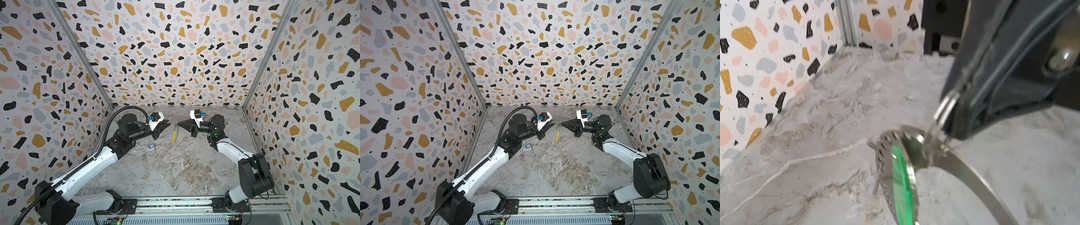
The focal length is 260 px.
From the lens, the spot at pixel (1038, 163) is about 48cm away.
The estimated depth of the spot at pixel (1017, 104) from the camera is 13cm.
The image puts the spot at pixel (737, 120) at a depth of 52cm.
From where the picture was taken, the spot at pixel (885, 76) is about 68cm away.
